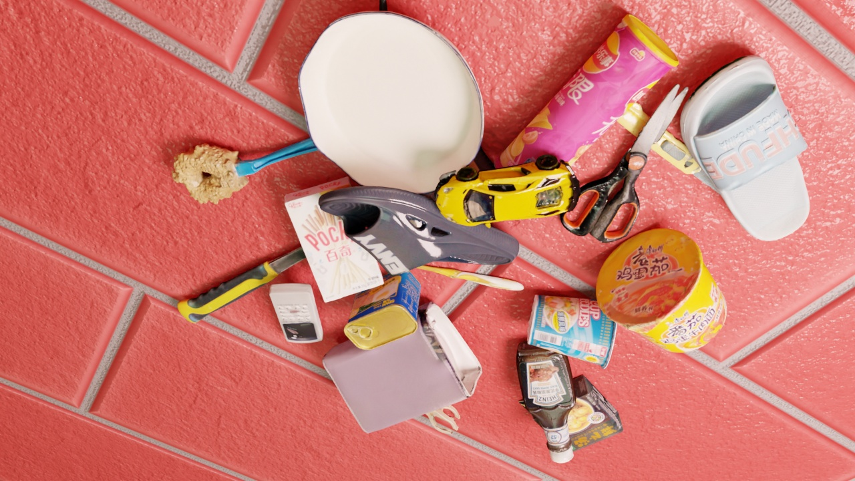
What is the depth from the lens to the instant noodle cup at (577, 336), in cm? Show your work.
Edge pixels: (531, 312), (614, 339)
Physical size across the view ≈ 12.1 cm
Size in pixels = √((614 - 531)² + (339 - 312)²) = 87 px
Focal length ≈ 610 px
Distance = focal length × physical size / size in pixels = 610 × 12.1 / 87 = 84.8 cm
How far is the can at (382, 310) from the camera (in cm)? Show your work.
Edge pixels: (343, 329), (419, 297)
Physical size across the view ≈ 11.6 cm
Size in pixels = √((419 - 343)² + (329 - 297)²) = 82 px
Distance = focal length × physical size / size in pixels = 610 × 11.6 / 82 = 86.3 cm
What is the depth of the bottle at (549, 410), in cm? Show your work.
Edge pixels: (541, 348), (557, 462)
Physical size across the view ≈ 17.6 cm
Size in pixels = √((557 - 541)² + (462 - 348)²) = 115 px
Distance = focal length × physical size / size in pixels = 610 × 17.6 / 115 = 93.4 cm
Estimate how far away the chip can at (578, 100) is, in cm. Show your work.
Edge pixels: (636, 17), (501, 166)
Physical size across the view ≈ 21.8 cm
Size in pixels = √((636 - 501)² + (166 - 17)²) = 201 px
Distance = focal length × physical size / size in pixels = 610 × 21.8 / 201 = 66.2 cm
